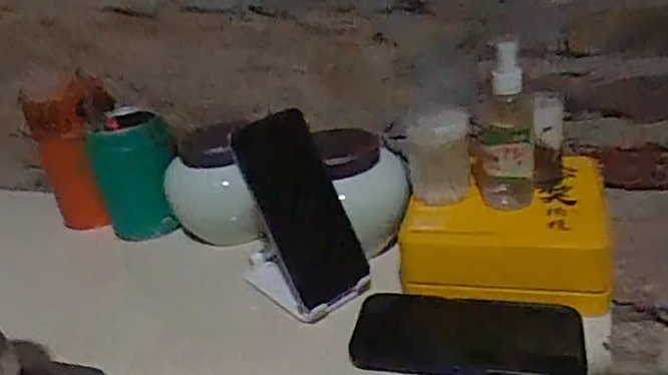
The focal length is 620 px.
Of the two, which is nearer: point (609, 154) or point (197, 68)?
point (609, 154)

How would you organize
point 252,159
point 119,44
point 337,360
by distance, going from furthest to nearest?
point 119,44 → point 252,159 → point 337,360

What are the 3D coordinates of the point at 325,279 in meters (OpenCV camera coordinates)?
(-0.008, 0.086, 0.587)

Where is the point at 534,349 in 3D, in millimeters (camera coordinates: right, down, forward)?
(162, 131, 506)

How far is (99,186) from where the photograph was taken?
2.305ft

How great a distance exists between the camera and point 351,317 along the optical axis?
507 mm

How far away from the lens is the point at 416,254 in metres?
0.523

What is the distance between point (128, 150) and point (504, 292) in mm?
423

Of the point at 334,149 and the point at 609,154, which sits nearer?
the point at 334,149

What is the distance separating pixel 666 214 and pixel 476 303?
0.248 meters

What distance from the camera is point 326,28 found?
0.638 meters

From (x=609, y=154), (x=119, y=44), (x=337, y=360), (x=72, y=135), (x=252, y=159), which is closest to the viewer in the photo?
(x=337, y=360)

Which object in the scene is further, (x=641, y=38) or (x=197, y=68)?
(x=197, y=68)

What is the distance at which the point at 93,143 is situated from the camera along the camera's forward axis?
2.235 feet

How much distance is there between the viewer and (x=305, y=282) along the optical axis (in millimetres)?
592

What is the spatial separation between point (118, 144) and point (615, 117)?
0.516 metres

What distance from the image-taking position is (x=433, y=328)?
0.515 meters

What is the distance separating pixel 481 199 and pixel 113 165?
0.402m

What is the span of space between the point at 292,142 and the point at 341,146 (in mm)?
54

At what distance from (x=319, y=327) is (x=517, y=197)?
20.4 cm

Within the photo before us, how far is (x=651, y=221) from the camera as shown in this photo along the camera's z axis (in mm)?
618

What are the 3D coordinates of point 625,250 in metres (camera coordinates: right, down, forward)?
(0.295, 0.064, 0.633)

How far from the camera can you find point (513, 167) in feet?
1.704
